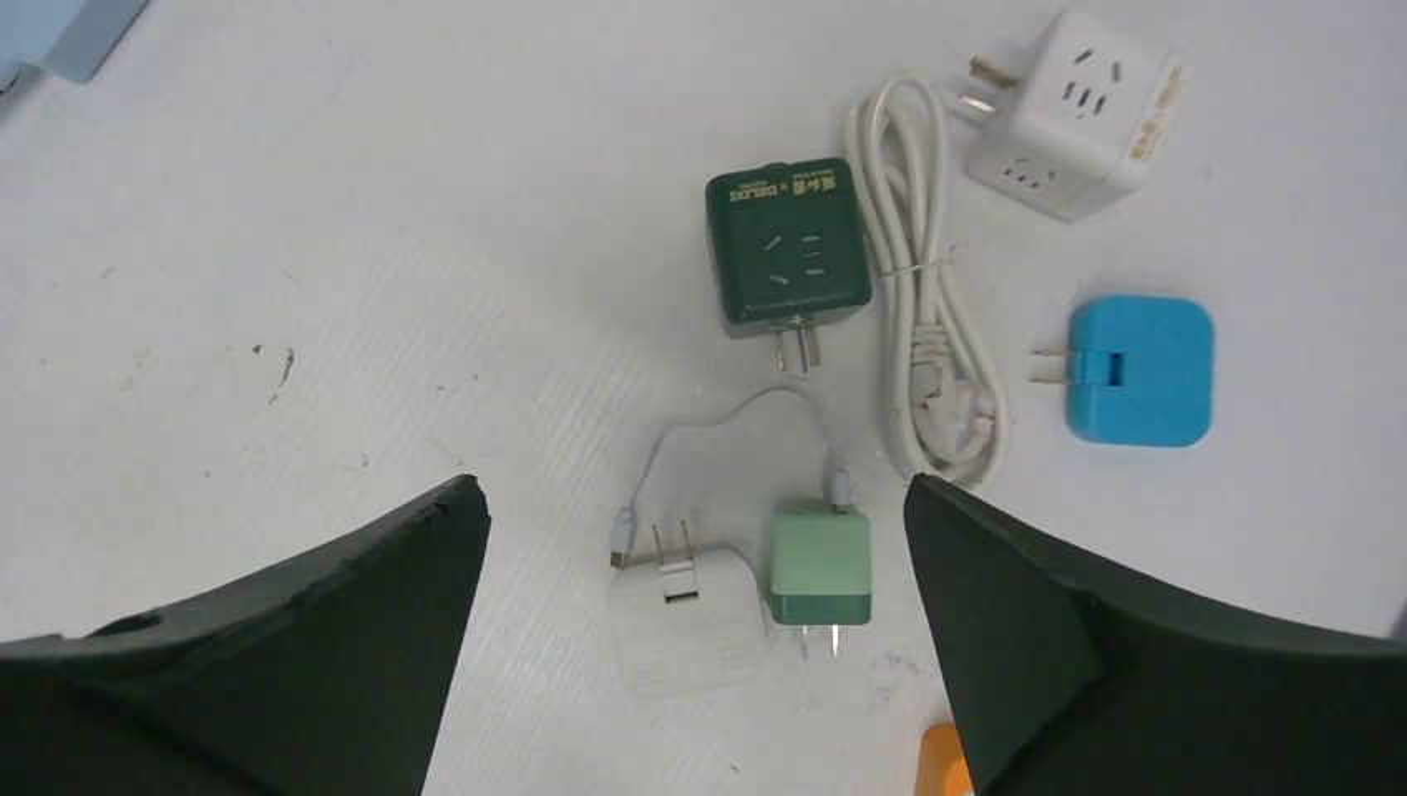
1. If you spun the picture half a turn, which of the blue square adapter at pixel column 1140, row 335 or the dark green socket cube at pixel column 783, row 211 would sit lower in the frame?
The dark green socket cube
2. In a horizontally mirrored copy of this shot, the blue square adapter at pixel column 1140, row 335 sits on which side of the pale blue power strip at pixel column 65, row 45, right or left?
Left
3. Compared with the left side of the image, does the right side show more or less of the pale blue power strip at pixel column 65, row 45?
Less
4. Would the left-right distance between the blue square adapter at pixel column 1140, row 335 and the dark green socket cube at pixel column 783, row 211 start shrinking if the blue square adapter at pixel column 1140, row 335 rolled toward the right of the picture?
No
